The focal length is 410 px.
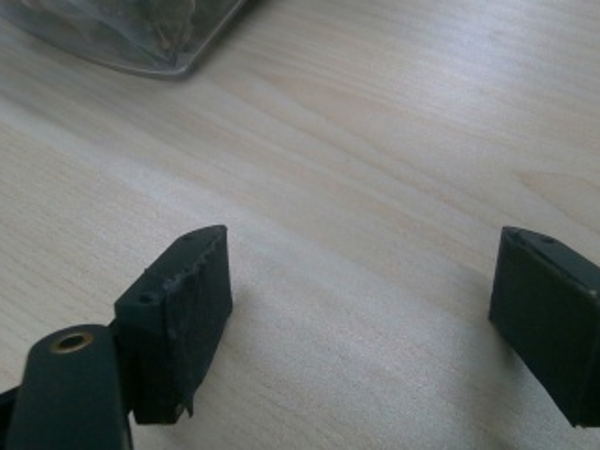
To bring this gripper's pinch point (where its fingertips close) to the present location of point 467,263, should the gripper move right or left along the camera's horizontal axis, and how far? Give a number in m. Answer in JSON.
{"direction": "right", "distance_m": 0.030}

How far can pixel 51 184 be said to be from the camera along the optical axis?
0.13m

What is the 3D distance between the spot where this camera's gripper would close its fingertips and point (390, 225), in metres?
0.01

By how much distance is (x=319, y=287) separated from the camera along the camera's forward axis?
10.7 cm

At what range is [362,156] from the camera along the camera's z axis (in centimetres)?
12.9

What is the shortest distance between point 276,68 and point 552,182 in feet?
0.34

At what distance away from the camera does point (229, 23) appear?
166 mm

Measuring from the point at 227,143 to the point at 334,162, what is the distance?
0.04 metres

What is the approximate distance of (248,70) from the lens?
0.15 m

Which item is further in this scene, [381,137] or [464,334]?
[381,137]

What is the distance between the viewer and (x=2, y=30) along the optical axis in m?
0.17

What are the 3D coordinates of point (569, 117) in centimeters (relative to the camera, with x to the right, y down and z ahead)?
(9.2, -3.7, 13.4)

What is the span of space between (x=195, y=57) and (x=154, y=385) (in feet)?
0.39

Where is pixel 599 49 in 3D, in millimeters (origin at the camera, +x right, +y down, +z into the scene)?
(116, -68, 151)

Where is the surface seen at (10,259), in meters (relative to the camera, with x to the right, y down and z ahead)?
(-0.080, 0.010, 0.117)

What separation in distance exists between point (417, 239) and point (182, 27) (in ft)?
0.33

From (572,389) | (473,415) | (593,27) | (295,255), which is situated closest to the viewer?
(572,389)

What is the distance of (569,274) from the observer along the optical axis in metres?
0.07

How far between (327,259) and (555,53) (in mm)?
125

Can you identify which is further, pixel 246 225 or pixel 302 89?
pixel 302 89

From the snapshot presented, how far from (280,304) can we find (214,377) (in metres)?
0.02

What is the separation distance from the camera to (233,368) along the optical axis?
9.8cm

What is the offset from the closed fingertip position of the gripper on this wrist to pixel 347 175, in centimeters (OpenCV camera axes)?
(-0.1, -2.2, 1.4)

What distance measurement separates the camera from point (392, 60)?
5.98 inches

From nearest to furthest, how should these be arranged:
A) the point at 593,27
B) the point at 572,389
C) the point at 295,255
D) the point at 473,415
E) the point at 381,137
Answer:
the point at 572,389
the point at 473,415
the point at 295,255
the point at 381,137
the point at 593,27

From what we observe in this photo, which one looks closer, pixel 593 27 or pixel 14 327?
pixel 14 327

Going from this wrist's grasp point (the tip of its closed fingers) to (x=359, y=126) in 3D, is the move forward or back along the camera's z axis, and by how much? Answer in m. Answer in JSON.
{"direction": "forward", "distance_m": 0.024}
